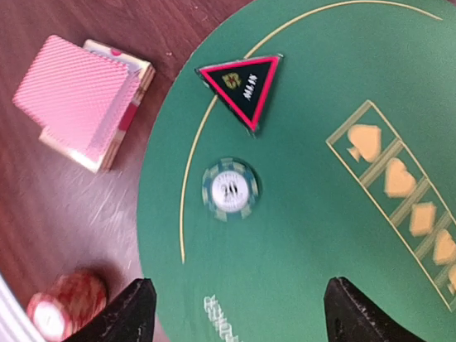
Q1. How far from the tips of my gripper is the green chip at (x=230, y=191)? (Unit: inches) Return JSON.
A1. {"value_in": 4.4}

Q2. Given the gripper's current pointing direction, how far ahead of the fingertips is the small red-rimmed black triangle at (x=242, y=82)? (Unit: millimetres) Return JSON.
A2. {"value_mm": 144}

